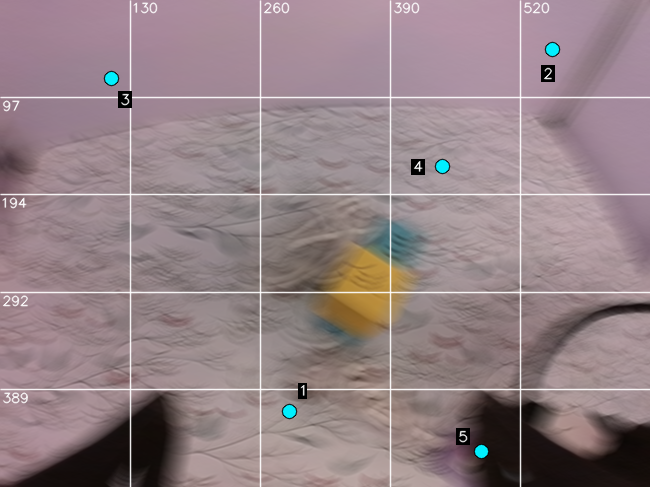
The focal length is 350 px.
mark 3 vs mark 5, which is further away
Mark 3

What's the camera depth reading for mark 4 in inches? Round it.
21 inches

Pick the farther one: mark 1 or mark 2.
Mark 2

